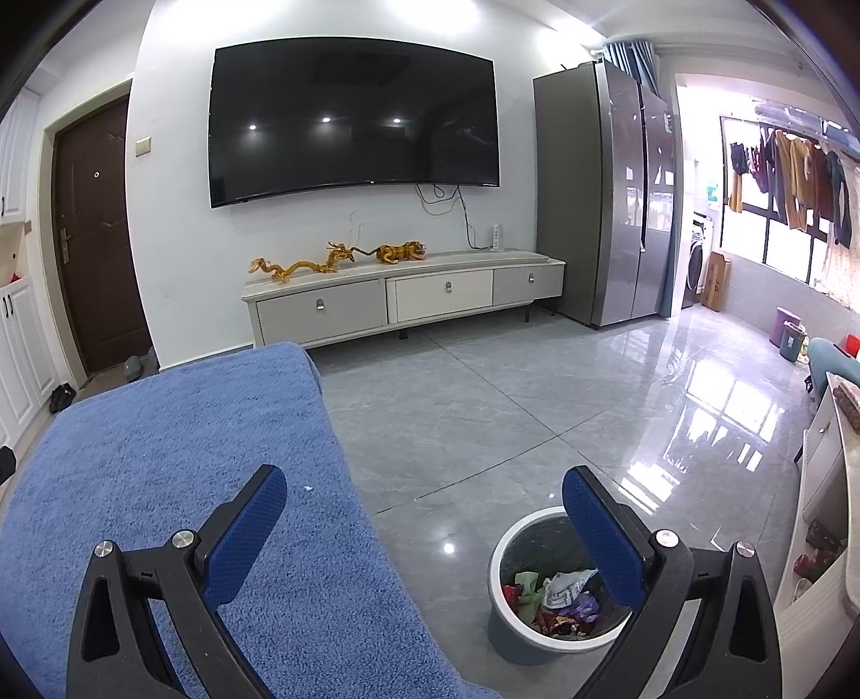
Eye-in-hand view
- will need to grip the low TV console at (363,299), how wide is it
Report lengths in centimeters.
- 31.7 cm
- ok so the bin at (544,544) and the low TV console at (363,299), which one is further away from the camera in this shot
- the low TV console
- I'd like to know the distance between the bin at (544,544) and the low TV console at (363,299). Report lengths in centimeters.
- 123.3 cm
